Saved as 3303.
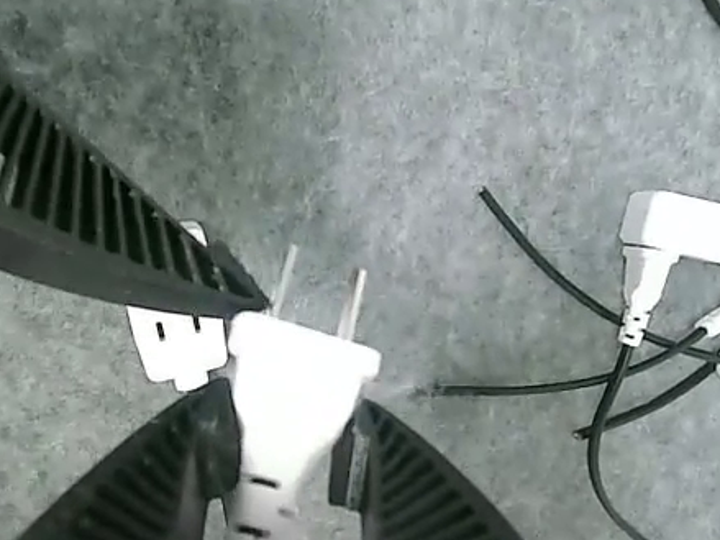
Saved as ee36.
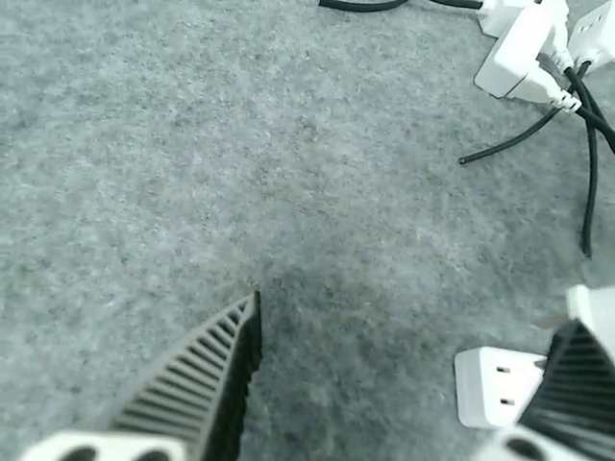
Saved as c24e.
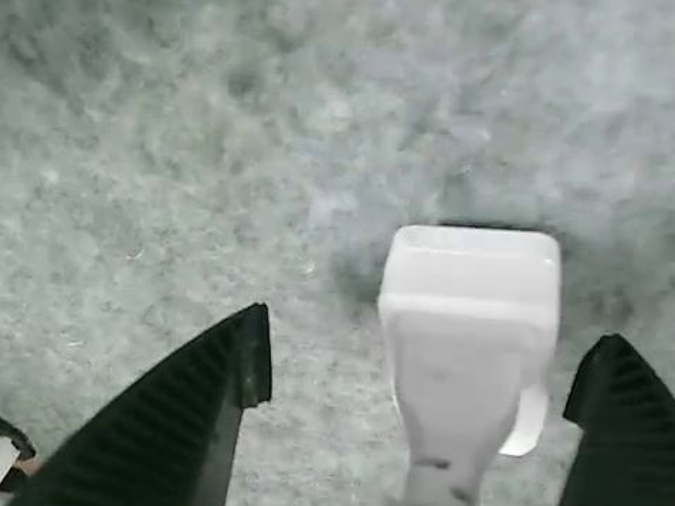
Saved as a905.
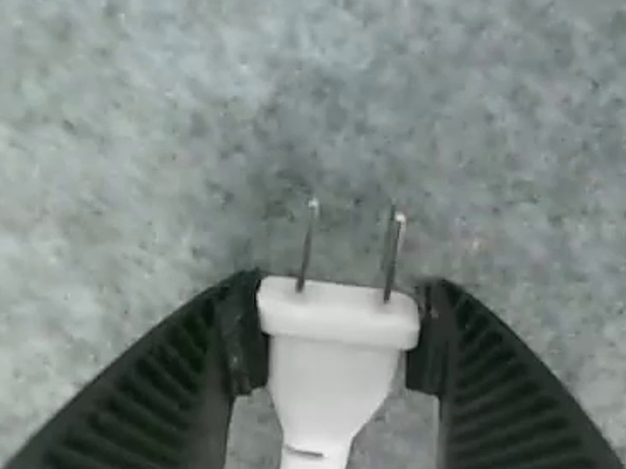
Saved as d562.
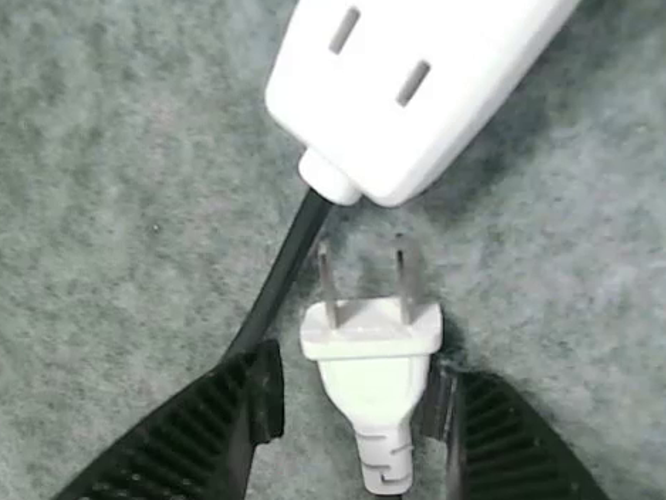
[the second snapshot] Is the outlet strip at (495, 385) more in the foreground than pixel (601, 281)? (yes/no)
yes
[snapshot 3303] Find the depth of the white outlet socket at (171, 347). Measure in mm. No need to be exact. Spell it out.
two hundred forty-three millimetres
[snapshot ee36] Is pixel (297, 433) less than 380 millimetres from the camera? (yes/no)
yes
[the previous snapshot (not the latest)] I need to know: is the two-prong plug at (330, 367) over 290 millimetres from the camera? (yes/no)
no
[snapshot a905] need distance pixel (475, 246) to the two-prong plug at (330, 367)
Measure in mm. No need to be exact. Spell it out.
thirty-five millimetres
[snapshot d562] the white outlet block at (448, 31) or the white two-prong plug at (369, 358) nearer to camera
the white outlet block
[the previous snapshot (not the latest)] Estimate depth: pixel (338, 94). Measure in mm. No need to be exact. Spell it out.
one hundred twenty-eight millimetres
